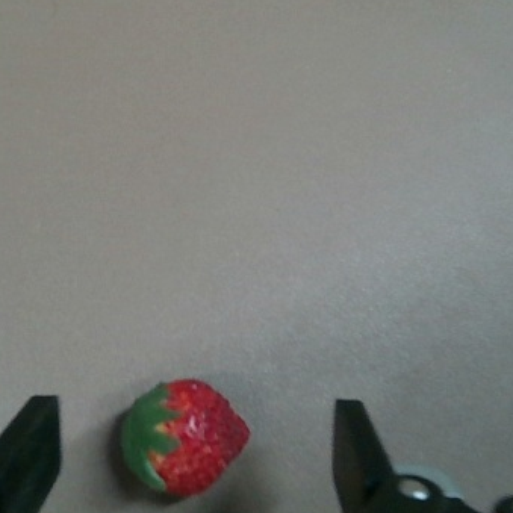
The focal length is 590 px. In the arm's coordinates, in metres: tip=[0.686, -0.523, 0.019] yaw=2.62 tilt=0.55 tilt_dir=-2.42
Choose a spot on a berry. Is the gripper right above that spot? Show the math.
Berry: at (185, 436)
Where the gripper would land: (196, 443)
Offset right in the image ≈ -0.003 m
Offset up in the image ≈ 0.002 m
Image right, in the arm's axes = (cos(yaw), sin(yaw)) = (cos(2.62), sin(2.62)) = (-0.867, 0.498)
Image up, in the arm's axes = (-sin(yaw), cos(yaw)) = (-0.498, -0.867)
Move = offset right · image right + offset up · image up = -0.003 · (-0.867, 0.498) + 0.002 · (-0.498, -0.867) = (0.002, -0.003) m
New position = tip + move = (0.686, -0.523) + (0.002, -0.003) = (0.688, -0.526) m
Length of the move = √(0.002² + (-0.003)²) = 0.004 m
Lined up (within 0.02 m)? 0.004 < 0.02, so yes
